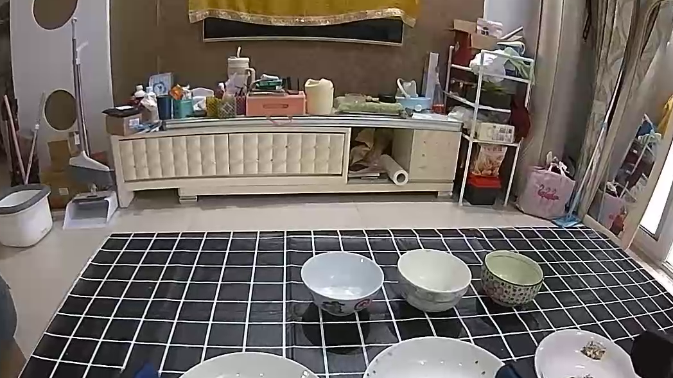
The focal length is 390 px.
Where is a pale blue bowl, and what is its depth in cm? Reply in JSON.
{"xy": [341, 282], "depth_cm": 58.0}
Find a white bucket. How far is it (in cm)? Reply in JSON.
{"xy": [19, 215], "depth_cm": 133.4}
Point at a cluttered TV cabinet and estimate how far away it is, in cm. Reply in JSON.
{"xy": [280, 149], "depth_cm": 181.0}
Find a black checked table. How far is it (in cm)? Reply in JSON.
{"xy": [203, 290], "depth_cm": 57.9}
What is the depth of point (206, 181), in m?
1.829
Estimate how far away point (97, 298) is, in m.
0.538
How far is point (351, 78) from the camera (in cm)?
198.0
